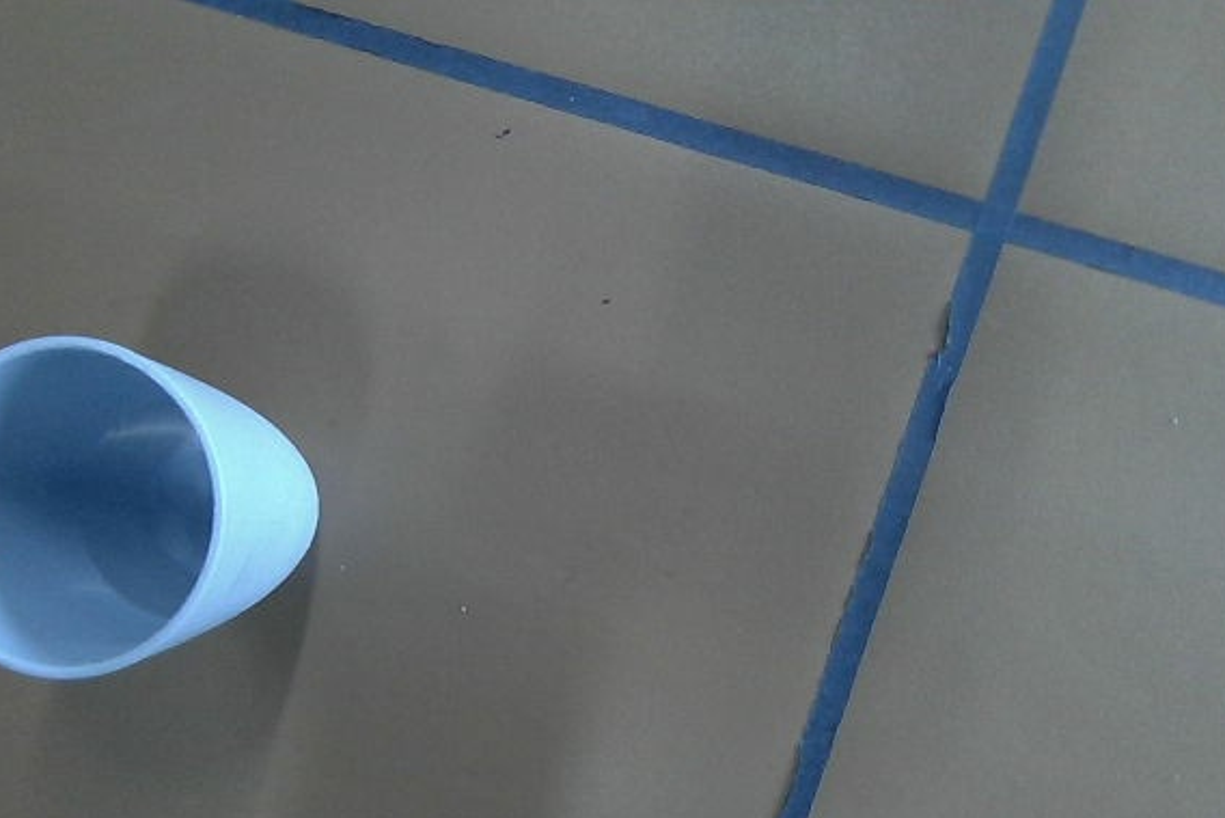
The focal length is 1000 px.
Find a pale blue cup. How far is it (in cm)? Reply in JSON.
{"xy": [102, 506], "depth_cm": 30.9}
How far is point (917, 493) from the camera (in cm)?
31.6
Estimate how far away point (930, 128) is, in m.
0.314
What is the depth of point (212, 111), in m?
0.332
